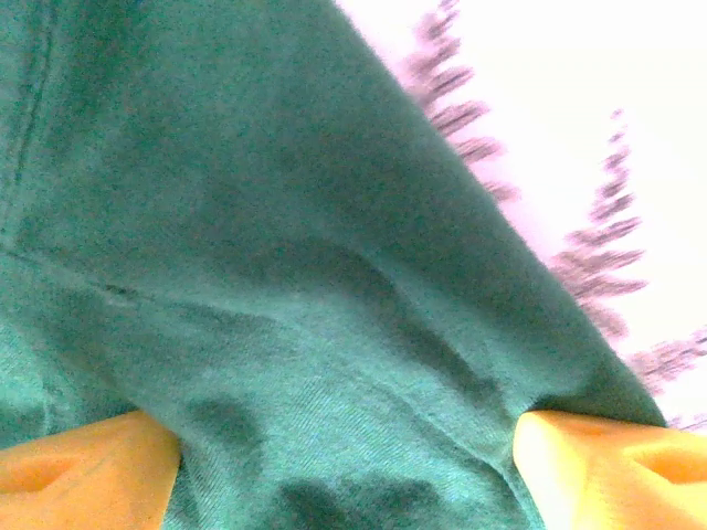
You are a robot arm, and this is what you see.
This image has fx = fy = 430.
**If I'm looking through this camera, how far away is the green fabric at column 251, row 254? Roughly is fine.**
3 inches, roughly.

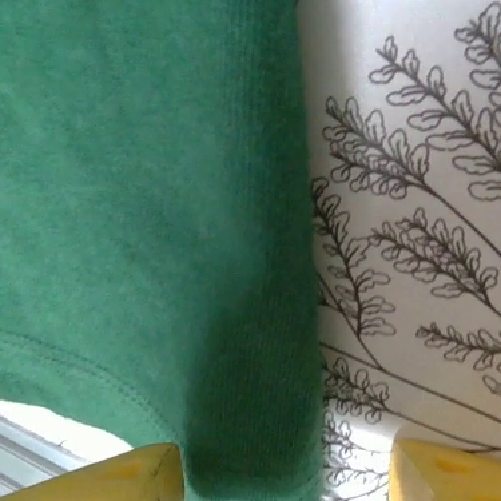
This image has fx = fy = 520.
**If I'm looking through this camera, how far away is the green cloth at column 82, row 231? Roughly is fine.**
4 inches, roughly.

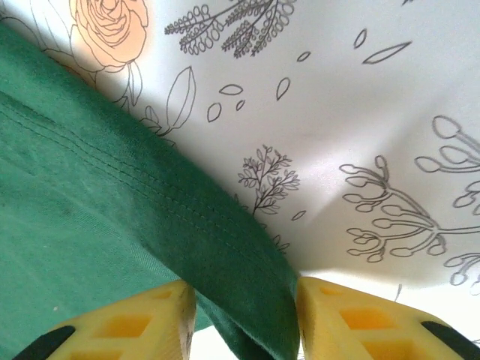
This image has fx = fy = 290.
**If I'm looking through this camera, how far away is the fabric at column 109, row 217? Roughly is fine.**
4 inches, roughly.

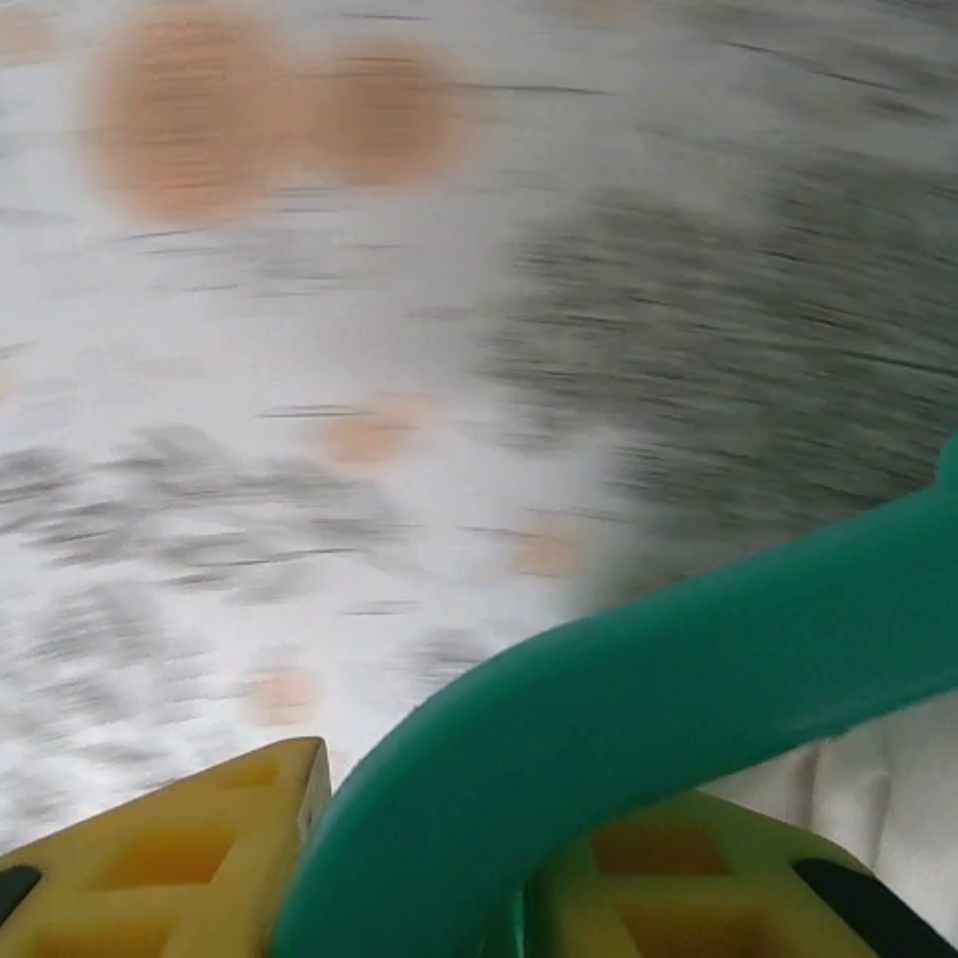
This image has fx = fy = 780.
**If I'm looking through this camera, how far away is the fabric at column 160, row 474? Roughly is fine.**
7 inches, roughly.

